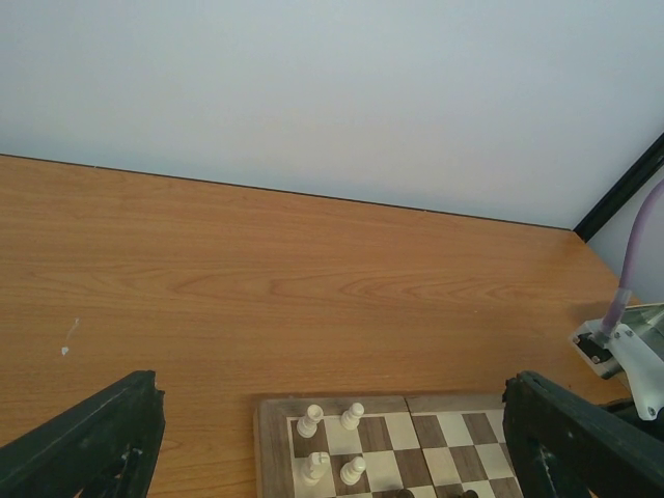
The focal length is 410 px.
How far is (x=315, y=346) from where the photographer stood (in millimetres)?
441

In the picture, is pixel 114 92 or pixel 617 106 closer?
pixel 114 92

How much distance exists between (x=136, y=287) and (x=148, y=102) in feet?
0.846

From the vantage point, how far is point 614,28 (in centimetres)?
59.1

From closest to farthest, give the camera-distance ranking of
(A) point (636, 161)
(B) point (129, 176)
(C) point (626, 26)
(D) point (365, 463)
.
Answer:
(D) point (365, 463)
(B) point (129, 176)
(C) point (626, 26)
(A) point (636, 161)

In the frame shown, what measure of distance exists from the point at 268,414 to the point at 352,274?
9.53 inches

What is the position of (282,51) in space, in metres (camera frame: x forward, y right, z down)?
(0.518, -0.059, -0.255)

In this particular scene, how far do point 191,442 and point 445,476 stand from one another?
0.219m

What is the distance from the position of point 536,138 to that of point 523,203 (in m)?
0.151

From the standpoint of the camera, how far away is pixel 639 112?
0.709 metres

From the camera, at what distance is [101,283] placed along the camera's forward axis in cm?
41.4

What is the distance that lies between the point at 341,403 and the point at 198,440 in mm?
127

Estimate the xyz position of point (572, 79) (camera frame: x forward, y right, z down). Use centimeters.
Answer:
(63.7, 38.6, -27.1)

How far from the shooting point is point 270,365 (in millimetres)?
406

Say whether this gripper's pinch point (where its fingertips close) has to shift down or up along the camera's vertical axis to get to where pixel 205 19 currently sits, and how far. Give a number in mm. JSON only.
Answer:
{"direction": "up", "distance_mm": 308}

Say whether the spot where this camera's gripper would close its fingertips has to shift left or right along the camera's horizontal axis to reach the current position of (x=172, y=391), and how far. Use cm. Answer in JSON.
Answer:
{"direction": "left", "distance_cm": 13.9}

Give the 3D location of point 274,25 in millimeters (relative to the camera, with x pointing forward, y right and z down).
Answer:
(495, -67, -276)

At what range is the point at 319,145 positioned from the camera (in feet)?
2.051

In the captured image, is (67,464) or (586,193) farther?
(586,193)

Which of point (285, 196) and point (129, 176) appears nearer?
point (129, 176)

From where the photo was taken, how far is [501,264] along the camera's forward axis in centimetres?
67.7

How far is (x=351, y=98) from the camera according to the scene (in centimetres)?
58.2

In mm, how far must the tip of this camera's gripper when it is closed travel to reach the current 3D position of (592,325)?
306

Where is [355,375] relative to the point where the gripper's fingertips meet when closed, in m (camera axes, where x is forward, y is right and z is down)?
(0.333, 0.027, 0.097)

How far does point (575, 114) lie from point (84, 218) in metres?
0.762

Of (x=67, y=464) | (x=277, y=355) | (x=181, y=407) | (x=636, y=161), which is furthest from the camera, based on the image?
(x=636, y=161)

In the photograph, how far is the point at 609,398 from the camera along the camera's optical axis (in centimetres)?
52.0
